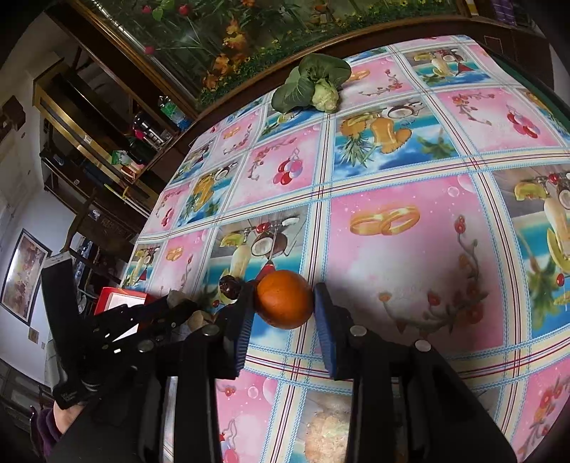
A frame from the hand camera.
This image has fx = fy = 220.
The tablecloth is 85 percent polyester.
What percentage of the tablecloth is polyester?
The tablecloth is 85 percent polyester.

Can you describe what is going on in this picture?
A black gripper is holding a round orange fruit above a table covered with a colourful patterned cloth, with other items and a room in the background.

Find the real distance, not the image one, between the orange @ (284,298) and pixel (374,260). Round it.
They're about 7cm apart.

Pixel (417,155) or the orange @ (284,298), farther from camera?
It would be pixel (417,155).

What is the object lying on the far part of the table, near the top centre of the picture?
It is a green leafy vegetable.

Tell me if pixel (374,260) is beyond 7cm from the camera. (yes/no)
yes

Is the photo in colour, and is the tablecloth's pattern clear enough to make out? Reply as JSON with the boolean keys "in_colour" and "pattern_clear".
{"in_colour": true, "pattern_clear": true}

